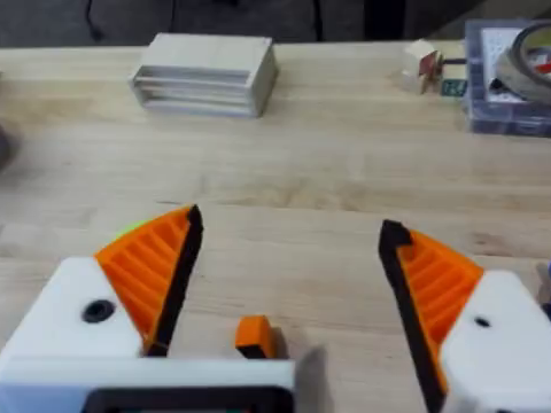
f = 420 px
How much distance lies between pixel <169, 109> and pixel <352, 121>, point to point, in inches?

Straight-line distance, pixel <169, 109> to pixel <352, 121>: 10.5in.

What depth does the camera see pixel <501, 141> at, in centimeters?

From the lens, pixel <501, 141> is about 50.2cm away.

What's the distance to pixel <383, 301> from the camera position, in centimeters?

Looking through the camera, pixel <383, 301> is about 41.8cm away.

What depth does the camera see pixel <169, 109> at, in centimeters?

Pixel <169, 109> is at a depth of 61.5cm.

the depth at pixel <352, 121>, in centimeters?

Looking through the camera, pixel <352, 121> is about 55.5cm away.

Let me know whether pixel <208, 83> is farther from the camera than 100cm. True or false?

False.

